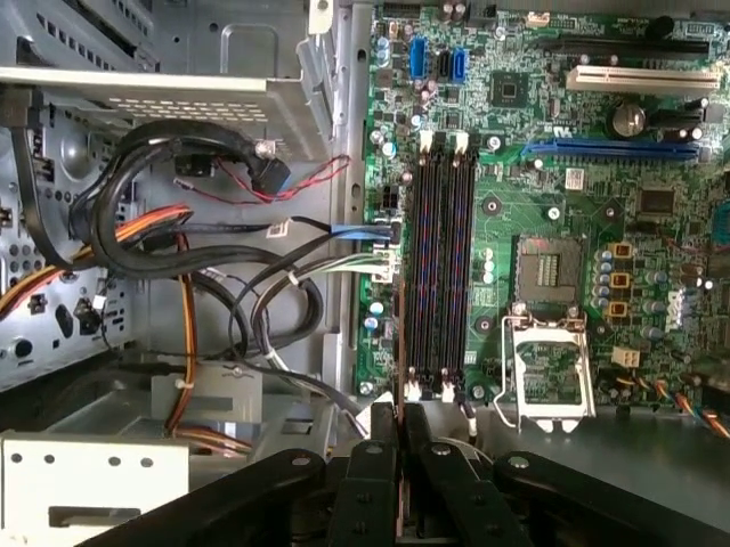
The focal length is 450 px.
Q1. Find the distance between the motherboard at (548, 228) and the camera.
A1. Around 28.3 centimetres.

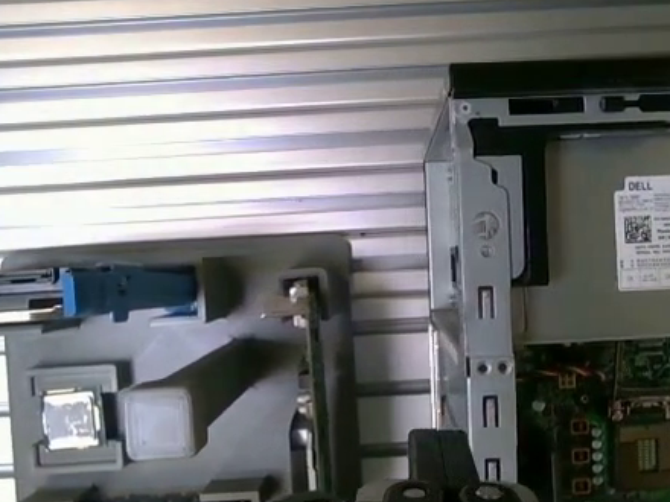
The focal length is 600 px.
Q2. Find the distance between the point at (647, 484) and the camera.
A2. Around 34.7 centimetres.

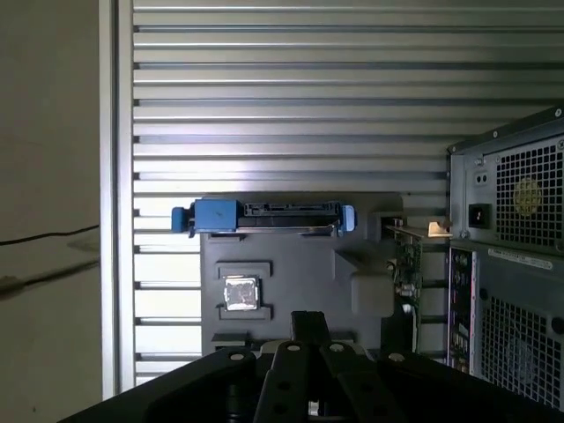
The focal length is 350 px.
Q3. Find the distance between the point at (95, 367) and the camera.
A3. Around 119.3 centimetres.

